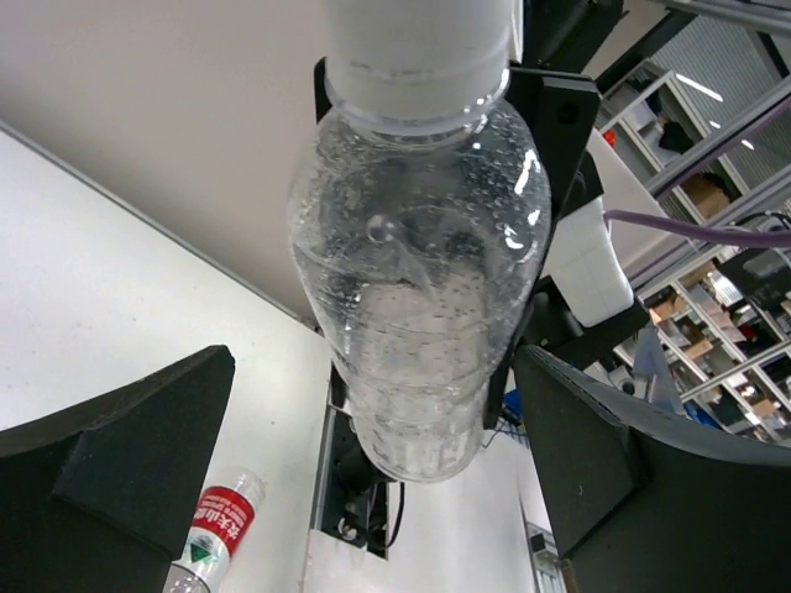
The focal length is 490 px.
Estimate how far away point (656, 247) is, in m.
0.799
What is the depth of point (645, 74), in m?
3.298
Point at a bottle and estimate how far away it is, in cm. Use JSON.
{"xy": [418, 197], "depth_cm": 9.3}
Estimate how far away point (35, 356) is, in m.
0.498
